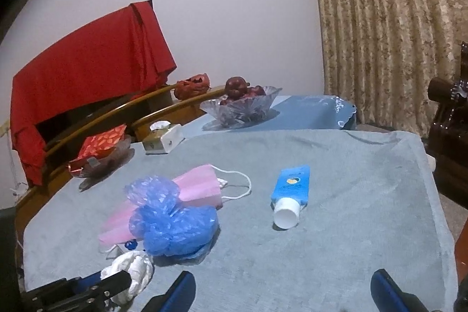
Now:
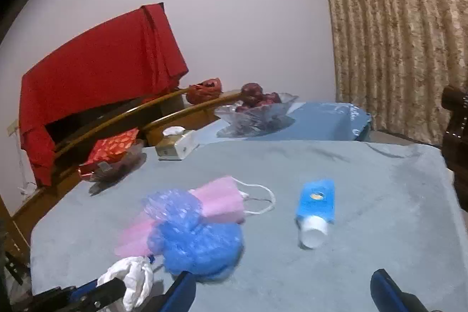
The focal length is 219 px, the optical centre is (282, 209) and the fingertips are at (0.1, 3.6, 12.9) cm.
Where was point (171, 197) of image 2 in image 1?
[151, 184]
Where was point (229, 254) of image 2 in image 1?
[203, 234]
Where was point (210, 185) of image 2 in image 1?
[189, 173]
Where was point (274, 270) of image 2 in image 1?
[247, 250]
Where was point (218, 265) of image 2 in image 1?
[193, 245]
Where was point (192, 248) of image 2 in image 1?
[169, 229]
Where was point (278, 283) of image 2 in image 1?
[250, 261]
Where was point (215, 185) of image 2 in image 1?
[194, 173]
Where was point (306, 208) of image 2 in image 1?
[281, 192]
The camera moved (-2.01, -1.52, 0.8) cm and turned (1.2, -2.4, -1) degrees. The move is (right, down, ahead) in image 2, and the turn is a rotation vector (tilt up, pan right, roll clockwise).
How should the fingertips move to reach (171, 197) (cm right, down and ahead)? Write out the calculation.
Match in image 1: (151, 184)
Lens distortion: too large to triangulate
Depth by eye ≈ 22.3 cm
Right of the camera ≈ -12.6 cm
Down from the camera ≈ -1.3 cm
Offset = (right, down, depth) − fingertips = (-12.6, -1.3, 22.3) − (0.1, 3.6, 12.9) = (-12.7, -4.9, 9.4) cm
Between the fingers? no
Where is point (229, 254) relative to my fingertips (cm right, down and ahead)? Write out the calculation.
Match in image 1: (203, 234)
Lens distortion: small
With the camera's turn undone = (203, 234) rotated by (-1.2, 2.4, 1) degrees = (213, 237)
Parallax in y = 237 − 254 = -17 px
Pixels from centre = 237 − 209 = 28 px
Depth = (focal length × move down − pixels from centre × move ahead) ÷ parallax = (219 × (-1.52) − 28 × 0.8) ÷ (-17) = (-332.88 − 22.4) ÷ (-17) = -355.28 ÷ (-17) = 20.9 cm
Right of the camera ≈ -5.3 cm
Down from the camera ≈ 4.4 cm
Offset = (right, down, depth) − fingertips = (-5.3, 4.4, 20.9) − (0.1, 3.6, 12.9) = (-5.4, 0.8, 8.0) cm
Between the fingers? no
